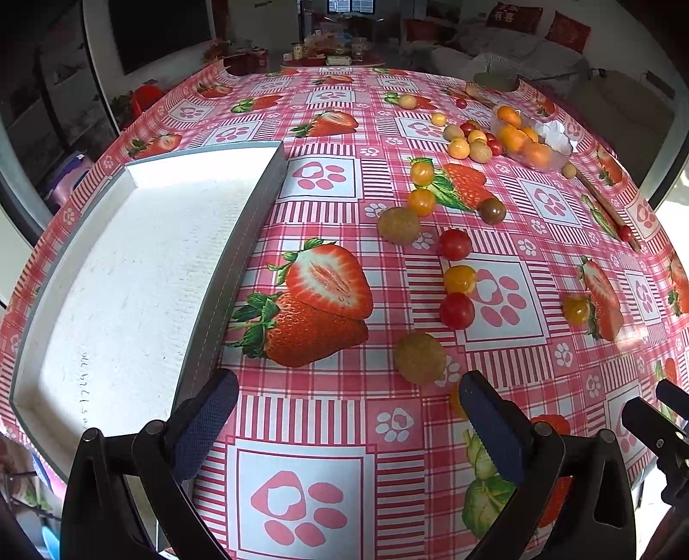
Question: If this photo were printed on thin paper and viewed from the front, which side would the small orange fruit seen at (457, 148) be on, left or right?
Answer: right

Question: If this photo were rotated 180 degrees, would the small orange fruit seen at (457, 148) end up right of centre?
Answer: no

